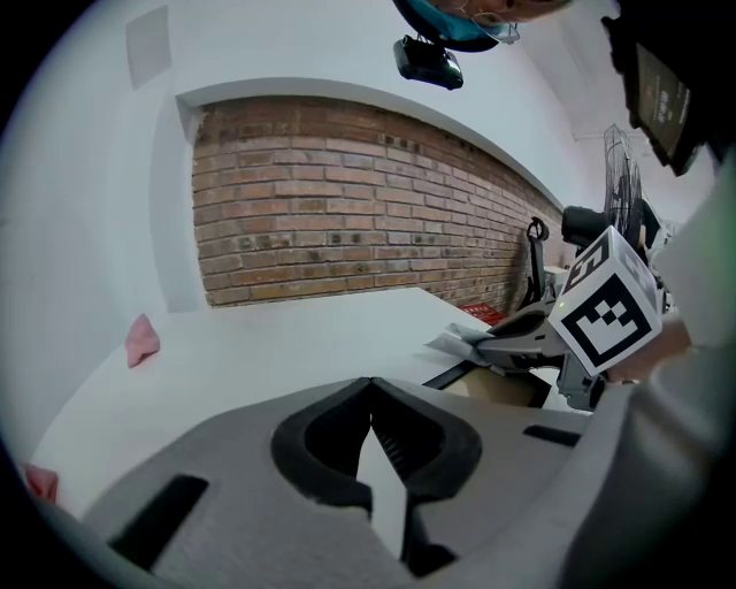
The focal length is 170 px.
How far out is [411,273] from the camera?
787 millimetres

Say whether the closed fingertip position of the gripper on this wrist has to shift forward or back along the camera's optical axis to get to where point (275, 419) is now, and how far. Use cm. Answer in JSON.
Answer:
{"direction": "back", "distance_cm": 5.8}

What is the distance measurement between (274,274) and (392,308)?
0.447 m

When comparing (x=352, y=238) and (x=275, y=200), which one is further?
(x=352, y=238)

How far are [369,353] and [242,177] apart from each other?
0.664 metres

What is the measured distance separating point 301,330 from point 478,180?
1.130 meters

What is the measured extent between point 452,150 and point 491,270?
78.5 centimetres

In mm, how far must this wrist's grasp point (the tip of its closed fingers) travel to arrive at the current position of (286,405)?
64

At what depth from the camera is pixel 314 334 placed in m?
0.291

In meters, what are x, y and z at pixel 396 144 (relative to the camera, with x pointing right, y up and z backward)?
(0.111, 0.613, -0.578)

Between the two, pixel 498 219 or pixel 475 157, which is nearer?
pixel 475 157

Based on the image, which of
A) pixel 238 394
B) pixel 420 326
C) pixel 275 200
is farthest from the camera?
pixel 275 200

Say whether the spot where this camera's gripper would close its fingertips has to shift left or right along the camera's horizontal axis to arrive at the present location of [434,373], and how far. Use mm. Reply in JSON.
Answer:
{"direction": "right", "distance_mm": 77}

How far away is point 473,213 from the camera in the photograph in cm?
82.6

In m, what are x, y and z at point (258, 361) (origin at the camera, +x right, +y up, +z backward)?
(-0.160, -0.100, -0.215)

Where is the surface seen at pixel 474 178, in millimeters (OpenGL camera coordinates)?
(577, 628, -762)

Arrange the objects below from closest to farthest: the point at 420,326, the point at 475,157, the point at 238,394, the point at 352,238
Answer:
the point at 238,394 → the point at 420,326 → the point at 352,238 → the point at 475,157

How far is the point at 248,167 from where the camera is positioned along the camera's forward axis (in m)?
0.433

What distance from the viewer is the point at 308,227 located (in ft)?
1.878

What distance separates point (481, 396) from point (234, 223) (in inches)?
29.45

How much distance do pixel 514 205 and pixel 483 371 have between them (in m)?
1.394

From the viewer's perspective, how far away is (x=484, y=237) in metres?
0.909

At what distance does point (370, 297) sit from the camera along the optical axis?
464mm

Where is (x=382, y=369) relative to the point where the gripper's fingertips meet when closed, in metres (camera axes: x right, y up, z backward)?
(0.009, -0.048, -0.106)

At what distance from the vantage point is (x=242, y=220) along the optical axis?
1.576ft

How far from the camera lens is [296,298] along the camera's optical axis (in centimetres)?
63.1

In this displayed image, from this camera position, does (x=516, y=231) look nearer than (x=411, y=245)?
No
